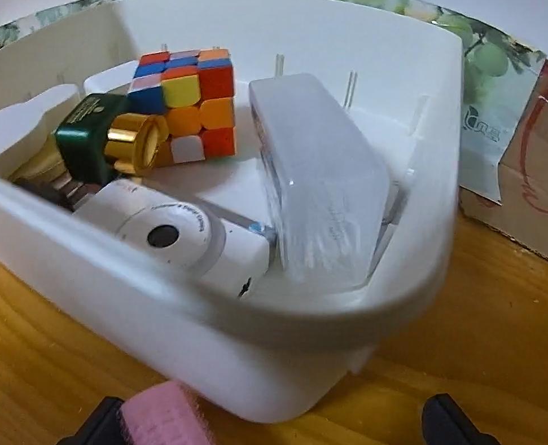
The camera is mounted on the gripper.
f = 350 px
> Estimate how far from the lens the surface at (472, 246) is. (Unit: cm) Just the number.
16.9
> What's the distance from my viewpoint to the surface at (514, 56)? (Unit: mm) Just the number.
173
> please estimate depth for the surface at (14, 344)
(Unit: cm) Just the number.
11.4
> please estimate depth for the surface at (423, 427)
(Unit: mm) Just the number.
92
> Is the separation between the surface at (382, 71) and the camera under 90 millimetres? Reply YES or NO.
NO
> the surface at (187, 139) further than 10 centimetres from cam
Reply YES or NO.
YES
